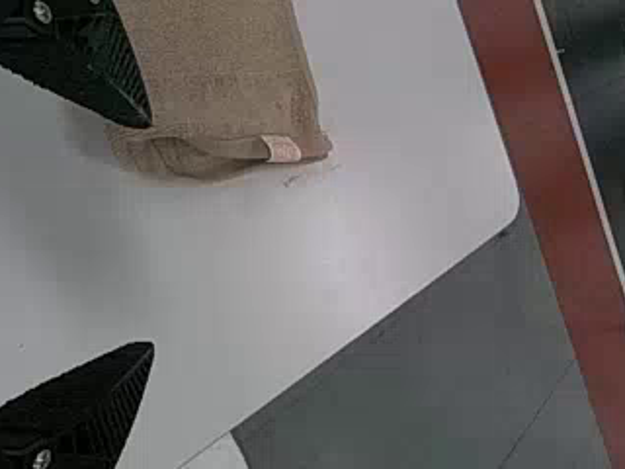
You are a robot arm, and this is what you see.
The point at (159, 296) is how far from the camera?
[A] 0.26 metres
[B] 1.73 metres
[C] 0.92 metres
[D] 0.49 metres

A

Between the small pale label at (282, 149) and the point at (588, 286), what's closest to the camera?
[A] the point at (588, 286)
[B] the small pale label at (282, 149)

B

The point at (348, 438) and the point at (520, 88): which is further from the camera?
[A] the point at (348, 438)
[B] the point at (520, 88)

B

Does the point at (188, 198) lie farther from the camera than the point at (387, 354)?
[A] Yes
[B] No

B

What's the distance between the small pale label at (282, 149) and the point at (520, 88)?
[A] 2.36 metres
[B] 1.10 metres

A

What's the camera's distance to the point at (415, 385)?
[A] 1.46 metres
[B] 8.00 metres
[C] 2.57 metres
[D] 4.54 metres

A

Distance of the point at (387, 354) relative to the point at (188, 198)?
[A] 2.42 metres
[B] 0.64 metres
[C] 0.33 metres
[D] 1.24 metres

D

